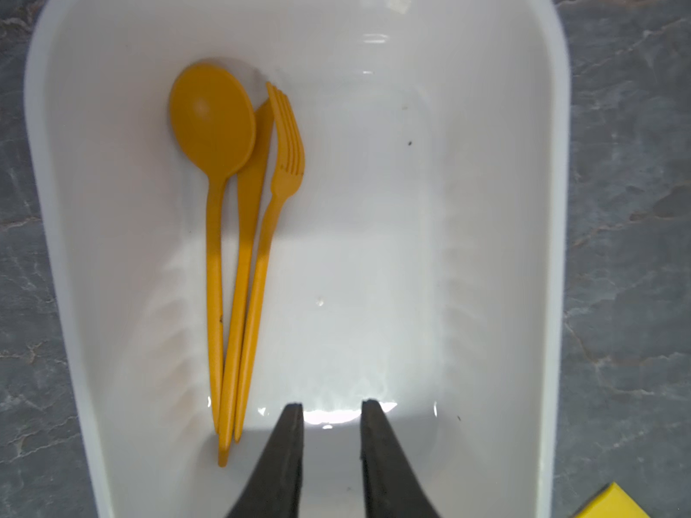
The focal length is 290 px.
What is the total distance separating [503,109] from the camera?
0.108 m

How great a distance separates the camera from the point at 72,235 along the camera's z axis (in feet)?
0.291

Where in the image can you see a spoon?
[211,121]

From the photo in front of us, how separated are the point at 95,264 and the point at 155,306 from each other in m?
0.034

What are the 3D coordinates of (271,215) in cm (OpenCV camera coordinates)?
(-3.8, -2.1, 14.6)

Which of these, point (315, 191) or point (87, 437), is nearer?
point (87, 437)

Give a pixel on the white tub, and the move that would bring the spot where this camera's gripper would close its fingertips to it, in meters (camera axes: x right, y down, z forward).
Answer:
[490,225], offset (0.064, -0.062, 0.026)

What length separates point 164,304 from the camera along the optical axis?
0.432ft

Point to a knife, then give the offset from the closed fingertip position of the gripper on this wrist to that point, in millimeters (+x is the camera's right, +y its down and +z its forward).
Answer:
(250, 192), offset (-42, -81, 51)

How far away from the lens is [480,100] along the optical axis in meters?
0.116

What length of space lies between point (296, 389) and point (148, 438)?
0.073 m

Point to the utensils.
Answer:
[245,252]

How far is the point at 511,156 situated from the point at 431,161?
0.154 ft

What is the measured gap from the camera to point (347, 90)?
0.144 m

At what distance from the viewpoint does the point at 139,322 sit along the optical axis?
116mm

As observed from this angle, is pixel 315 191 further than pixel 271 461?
Yes

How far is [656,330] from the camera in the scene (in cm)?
18.4

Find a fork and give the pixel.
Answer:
(286,134)

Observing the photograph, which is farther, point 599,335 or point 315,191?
point 599,335

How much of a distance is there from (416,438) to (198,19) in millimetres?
217

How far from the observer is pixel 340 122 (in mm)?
147

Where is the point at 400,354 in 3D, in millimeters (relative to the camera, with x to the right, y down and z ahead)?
(30, 50, 168)
